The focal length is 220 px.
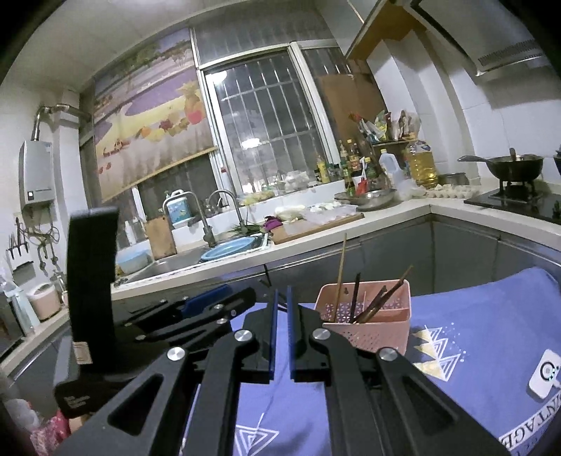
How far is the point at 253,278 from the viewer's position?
807 mm

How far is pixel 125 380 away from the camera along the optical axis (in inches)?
2.36

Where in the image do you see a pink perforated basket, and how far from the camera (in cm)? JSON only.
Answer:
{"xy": [368, 328], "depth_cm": 28.7}

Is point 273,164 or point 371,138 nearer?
point 371,138

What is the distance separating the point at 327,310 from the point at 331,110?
1320mm

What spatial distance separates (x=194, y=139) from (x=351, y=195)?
1061 millimetres

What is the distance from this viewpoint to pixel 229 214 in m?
1.272

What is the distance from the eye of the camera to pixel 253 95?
1335mm

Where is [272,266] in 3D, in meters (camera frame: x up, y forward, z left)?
(-0.097, 0.800, 0.037)

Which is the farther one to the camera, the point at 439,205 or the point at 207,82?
the point at 207,82

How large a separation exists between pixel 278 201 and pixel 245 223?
0.233 meters

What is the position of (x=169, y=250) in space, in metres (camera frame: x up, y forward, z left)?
(-0.070, 1.271, 0.733)

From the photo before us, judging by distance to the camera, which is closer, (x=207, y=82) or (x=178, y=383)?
(x=178, y=383)

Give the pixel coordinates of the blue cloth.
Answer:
(491,315)

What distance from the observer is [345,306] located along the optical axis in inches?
15.43

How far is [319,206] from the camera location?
102.7 cm

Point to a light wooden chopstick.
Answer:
[340, 270]

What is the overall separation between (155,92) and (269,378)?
1814mm

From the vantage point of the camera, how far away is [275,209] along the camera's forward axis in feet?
4.121

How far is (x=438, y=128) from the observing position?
89.8 centimetres
